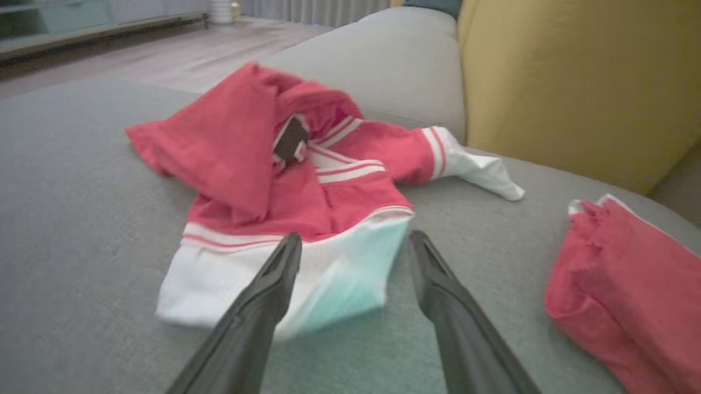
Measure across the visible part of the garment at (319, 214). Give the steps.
Physical size ≈ 19.0 cm
Edges: (240, 69), (370, 308)
Size in pixels = √((370 - 240)² + (308 - 69)²) = 272 px
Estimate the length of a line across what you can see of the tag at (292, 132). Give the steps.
Physical size ≈ 4.3 cm
Edges: (286, 166), (296, 114)
Size in pixels = √((296 - 286)² + (166 - 114)²) = 53 px
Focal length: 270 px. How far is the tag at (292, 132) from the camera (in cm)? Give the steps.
Depth = focal length × physical size / size in pixels = 270 × 4.3 / 53 = 21.9 cm
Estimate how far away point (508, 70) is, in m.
0.429
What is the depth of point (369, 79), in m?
0.585
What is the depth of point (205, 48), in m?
2.033
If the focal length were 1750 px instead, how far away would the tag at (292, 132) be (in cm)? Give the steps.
Depth = focal length × physical size / size in pixels = 1750 × 4.3 / 53 = 142.0 cm
